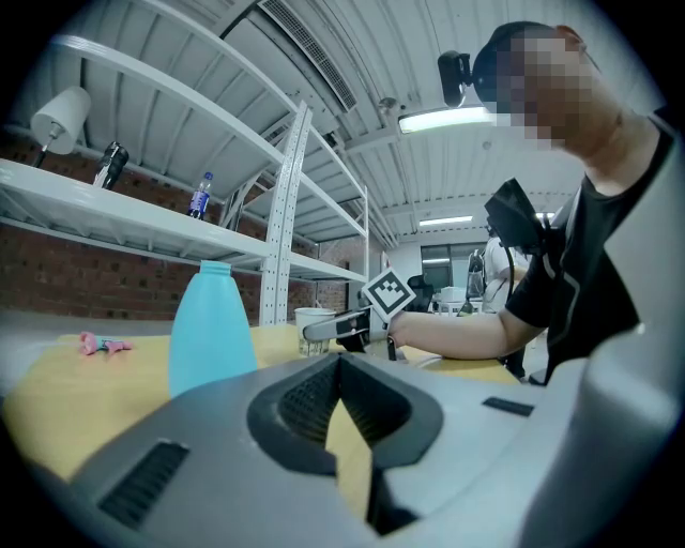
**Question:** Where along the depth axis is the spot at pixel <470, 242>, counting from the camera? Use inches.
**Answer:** I'd estimate 164.0in.

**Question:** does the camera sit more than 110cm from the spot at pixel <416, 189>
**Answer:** Yep.

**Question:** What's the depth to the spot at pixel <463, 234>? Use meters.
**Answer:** 4.259m, roughly.

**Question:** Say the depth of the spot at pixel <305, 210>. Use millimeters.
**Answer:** About 1065mm from the camera.

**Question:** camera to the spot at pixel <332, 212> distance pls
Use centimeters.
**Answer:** About 108.6cm.

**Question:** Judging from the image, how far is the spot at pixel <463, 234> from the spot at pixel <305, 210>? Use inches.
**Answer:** They're about 205.5in apart.

